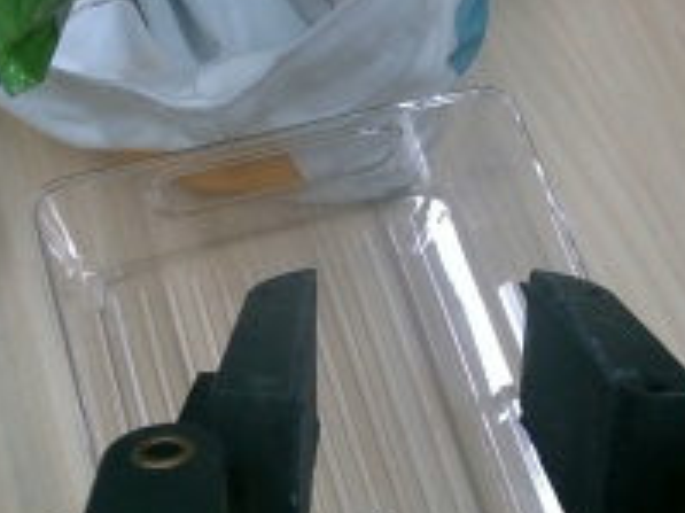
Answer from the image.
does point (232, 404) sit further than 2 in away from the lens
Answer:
yes
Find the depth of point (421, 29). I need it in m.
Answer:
Point (421, 29) sits about 0.244 m away.
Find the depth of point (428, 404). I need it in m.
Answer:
Its depth is about 0.288 m.
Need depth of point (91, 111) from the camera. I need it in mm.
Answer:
Maybe 236 mm.
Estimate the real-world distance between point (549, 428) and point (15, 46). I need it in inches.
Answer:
Close to 5.8 in.
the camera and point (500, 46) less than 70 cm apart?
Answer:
yes
